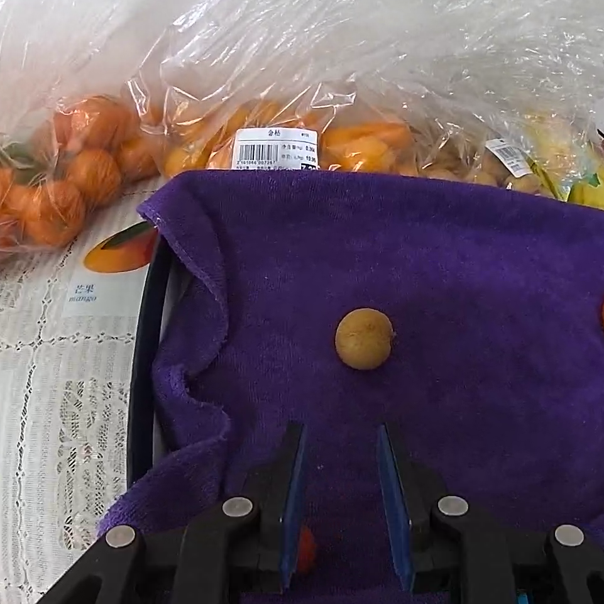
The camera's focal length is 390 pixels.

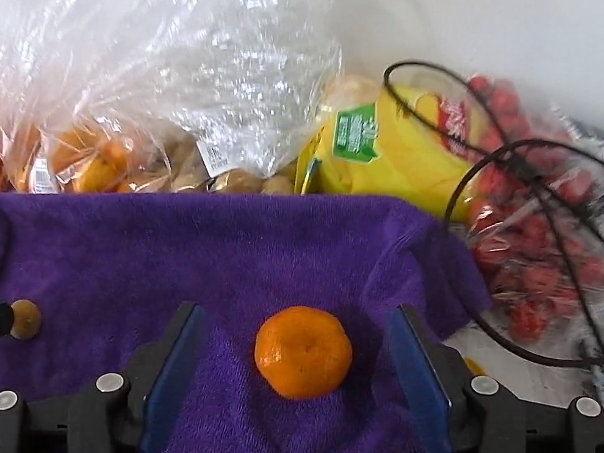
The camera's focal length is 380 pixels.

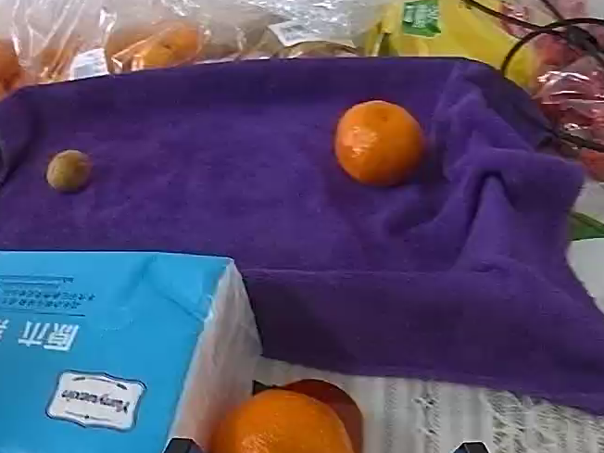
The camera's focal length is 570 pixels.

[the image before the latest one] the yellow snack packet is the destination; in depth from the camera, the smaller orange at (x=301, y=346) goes farther
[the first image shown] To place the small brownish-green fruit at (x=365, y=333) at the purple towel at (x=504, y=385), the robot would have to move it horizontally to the right in the image.
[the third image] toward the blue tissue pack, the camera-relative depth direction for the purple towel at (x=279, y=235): closer
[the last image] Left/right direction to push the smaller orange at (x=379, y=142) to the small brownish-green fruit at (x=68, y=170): left.
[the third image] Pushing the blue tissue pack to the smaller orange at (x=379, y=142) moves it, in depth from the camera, farther
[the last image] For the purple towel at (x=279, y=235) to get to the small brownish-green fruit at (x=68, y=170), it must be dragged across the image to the left.
